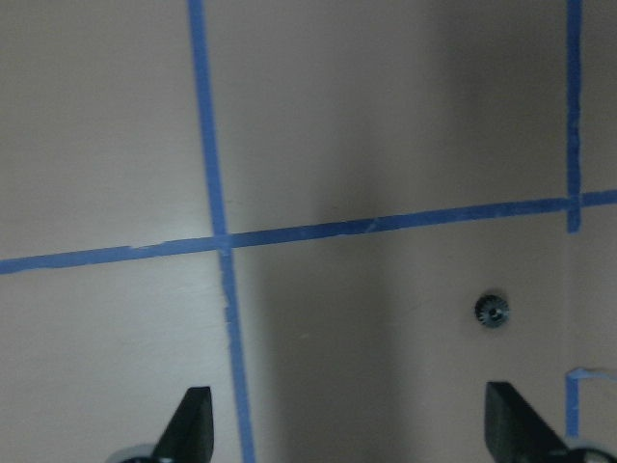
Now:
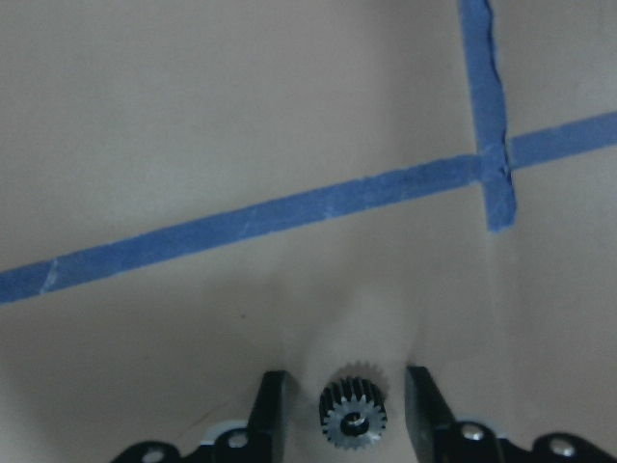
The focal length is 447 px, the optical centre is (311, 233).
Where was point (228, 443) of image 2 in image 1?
on the gripper
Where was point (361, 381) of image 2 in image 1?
on the gripper
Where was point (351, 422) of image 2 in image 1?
on the gripper
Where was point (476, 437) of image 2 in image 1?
on the gripper
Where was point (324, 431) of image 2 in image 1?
on the gripper
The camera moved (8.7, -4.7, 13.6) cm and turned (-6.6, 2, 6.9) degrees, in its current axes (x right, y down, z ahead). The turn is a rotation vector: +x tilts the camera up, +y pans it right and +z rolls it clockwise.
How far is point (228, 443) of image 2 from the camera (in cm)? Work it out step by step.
In image 1: it moves with the camera, so can't triangulate
Depth by eye ~ 10.7 cm
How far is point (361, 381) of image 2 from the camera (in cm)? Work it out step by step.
In image 1: it moves with the camera, so can't triangulate
Depth by eye ~ 14.7 cm
